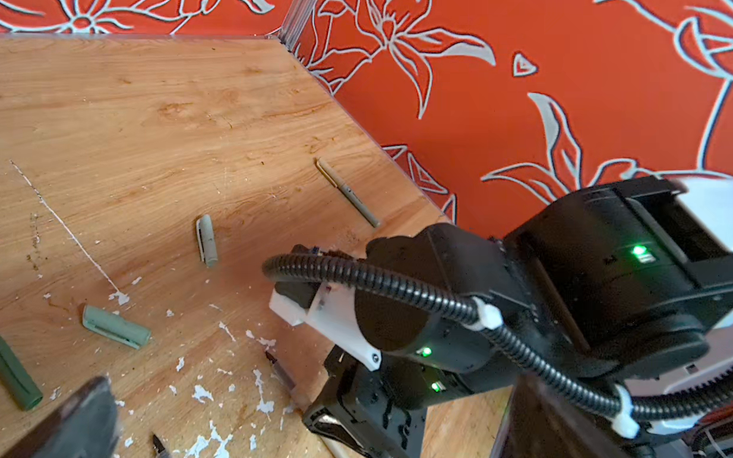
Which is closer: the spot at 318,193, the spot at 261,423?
the spot at 261,423

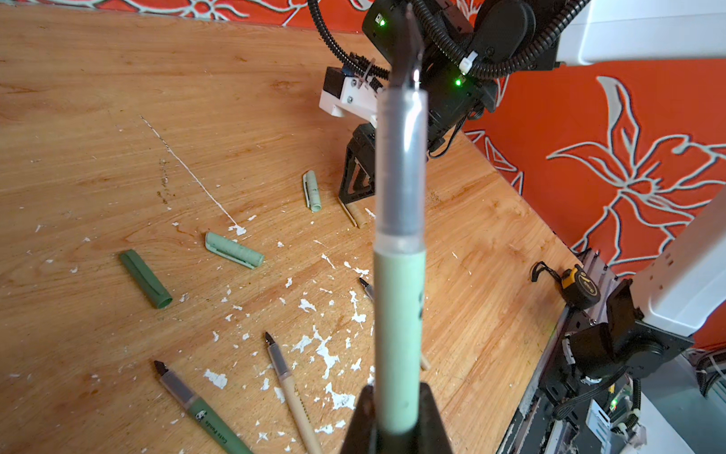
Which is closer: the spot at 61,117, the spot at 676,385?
the spot at 61,117

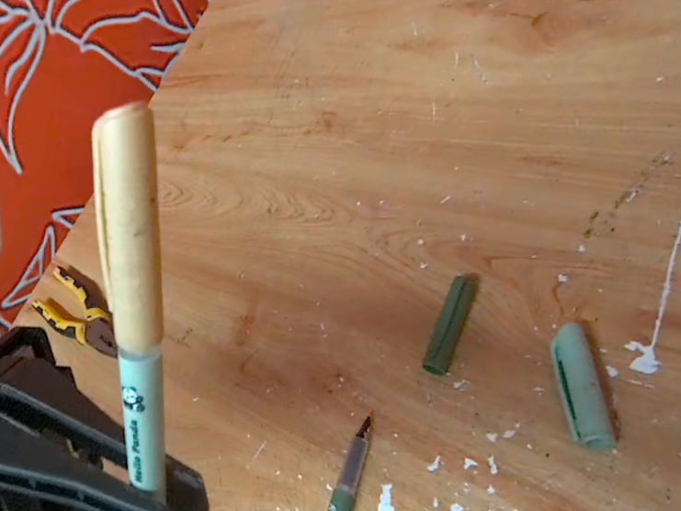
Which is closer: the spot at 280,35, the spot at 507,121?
the spot at 507,121

